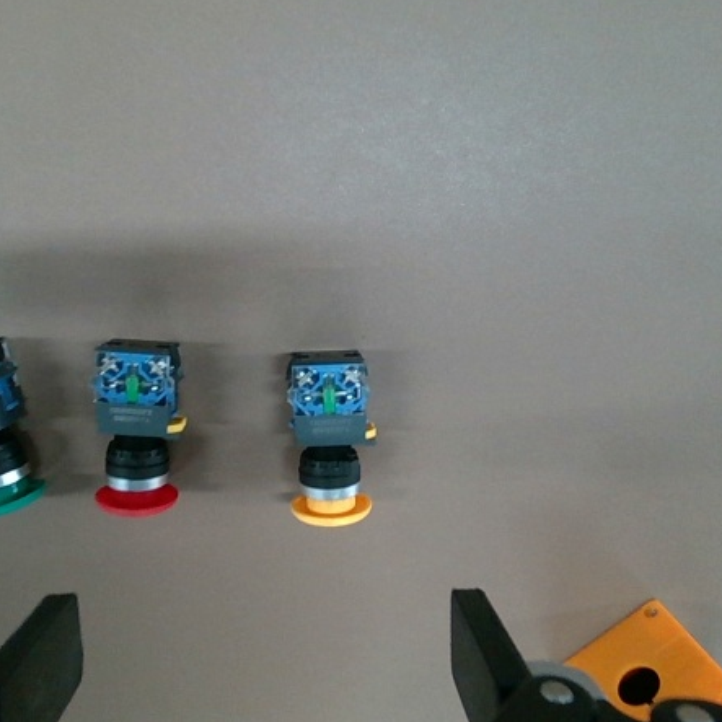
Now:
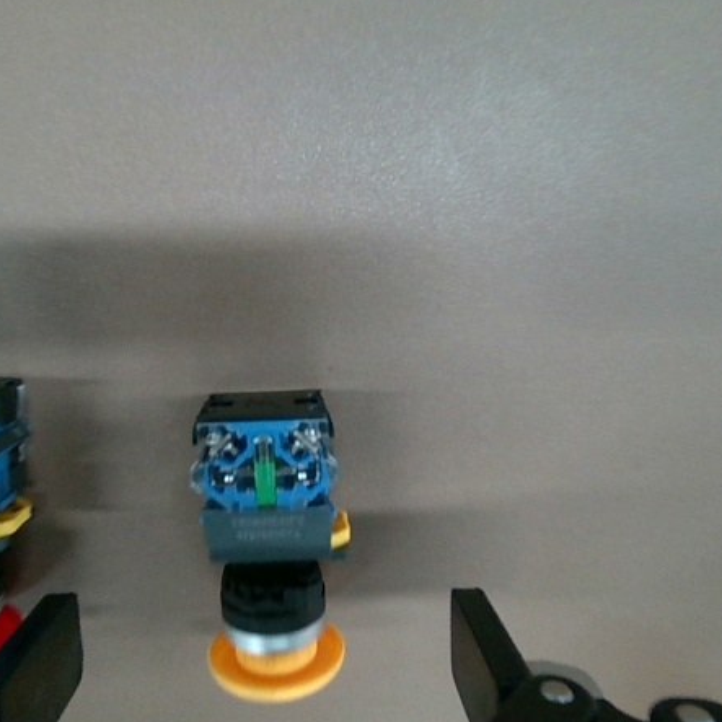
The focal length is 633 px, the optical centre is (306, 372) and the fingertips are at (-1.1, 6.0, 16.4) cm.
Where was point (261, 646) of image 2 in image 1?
[322, 495]
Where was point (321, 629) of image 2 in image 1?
[358, 489]
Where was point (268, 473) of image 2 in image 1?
[331, 394]
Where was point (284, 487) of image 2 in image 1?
[340, 403]
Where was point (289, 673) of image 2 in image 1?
[338, 512]
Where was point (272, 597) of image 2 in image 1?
[331, 466]
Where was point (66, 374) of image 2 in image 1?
[204, 339]
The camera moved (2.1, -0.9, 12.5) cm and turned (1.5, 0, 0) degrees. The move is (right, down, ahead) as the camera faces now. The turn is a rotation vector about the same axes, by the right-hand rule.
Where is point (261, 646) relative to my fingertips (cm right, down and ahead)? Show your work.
In image 1: (322, 495)
Lens distortion: small
Without the rotation = (322, 495) rotated by (-1.5, 0, 0) degrees = (322, 512)
Shift in y = 512 - 646 = -134 px
Pixels from centre = 512 - 372 = 140 px
Depth = (focal length * move down - pixels from centre * move ahead) / shift = (633 * (-0.9) - 140 * 12.5) / (-134) = (-569.7 - 1750) / (-134) = -2319.7 / (-134) = 17.3 cm
Right of the camera = (x - centre x) * depth / focal length = (261 - 306) * 17.3 / 633 = -1.2 cm
Down from the camera = (y - centre y) * depth / focal length = (646 - 372) * 17.3 / 633 = 7.5 cm
Offset = (right, down, depth) - fingertips = (-1.2, 7.5, 17.3) - (-1.1, 6.0, 16.4) = (-0.1, 1.5, 0.9) cm
Would closing now pinch that exact spot? maybe
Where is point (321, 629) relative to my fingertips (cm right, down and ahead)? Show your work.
In image 1: (358, 489)
Lens distortion: small
Without the rotation = (358, 489) rotated by (-1.5, 0, 0) degrees = (358, 506)
Shift in y = 506 - 629 = -123 px
Pixels from centre = 506 - 372 = 134 px
Depth = (focal length * move down - pixels from centre * move ahead) / shift = (633 * (-0.9) - 134 * 12.5) / (-123) = (-569.7 - 1675) / (-123) = -2244.7 / (-123) = 18.2 cm
Right of the camera = (x - centre x) * depth / focal length = (321 - 306) * 18.2 / 633 = 0.4 cm
Down from the camera = (y - centre y) * depth / focal length = (629 - 372) * 18.2 / 633 = 7.4 cm
Offset = (right, down, depth) - fingertips = (0.4, 7.4, 18.2) - (-1.1, 6.0, 16.4) = (1.5, 1.4, 1.8) cm
Would closing now pinch that exact spot? no
